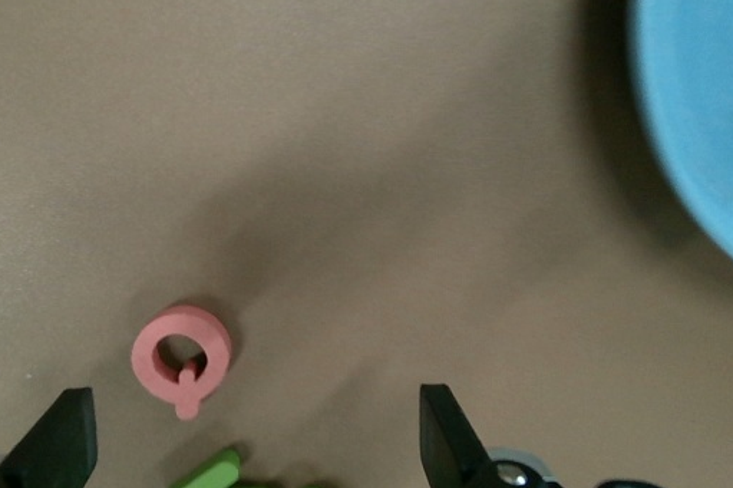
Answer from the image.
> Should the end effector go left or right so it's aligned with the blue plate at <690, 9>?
right
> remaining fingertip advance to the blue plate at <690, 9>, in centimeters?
2.0 cm
